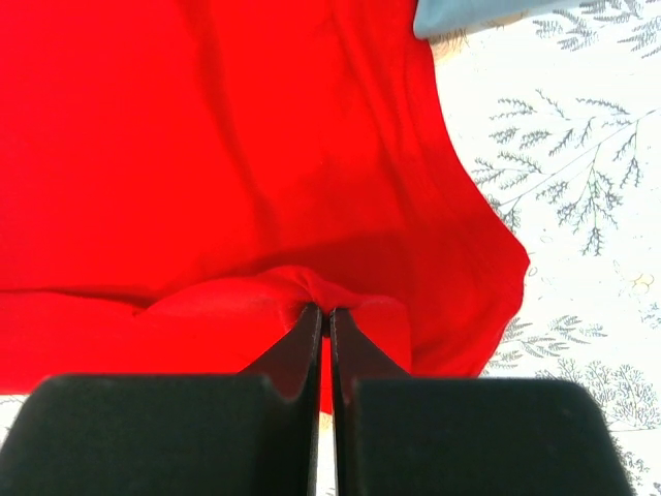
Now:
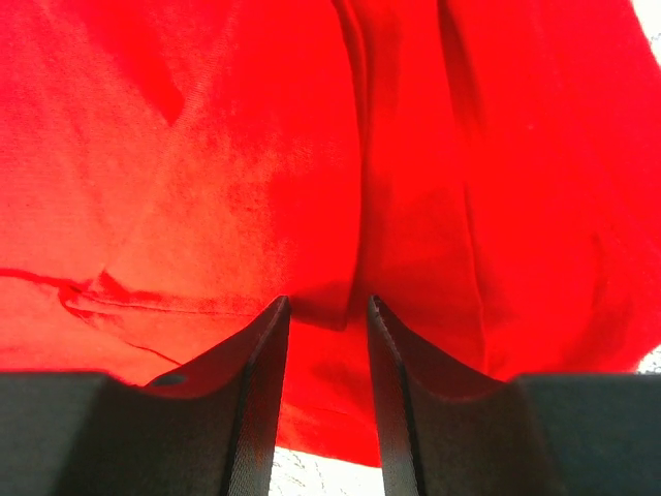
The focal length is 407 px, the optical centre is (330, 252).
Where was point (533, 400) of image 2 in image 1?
on the gripper
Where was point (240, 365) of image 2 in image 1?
on the gripper
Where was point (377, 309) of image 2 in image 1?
on the gripper
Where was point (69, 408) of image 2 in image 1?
on the gripper
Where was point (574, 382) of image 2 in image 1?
on the gripper
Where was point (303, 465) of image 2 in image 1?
out of view
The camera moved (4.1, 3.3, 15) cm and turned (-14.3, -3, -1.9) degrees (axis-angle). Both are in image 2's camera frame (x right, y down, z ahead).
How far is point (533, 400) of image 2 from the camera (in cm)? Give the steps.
Match in image 1: it moves with the camera, so can't triangulate
Depth ~ 3.5 cm
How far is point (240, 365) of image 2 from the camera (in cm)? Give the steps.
Match in image 1: it moves with the camera, so can't triangulate
Depth ~ 8.4 cm
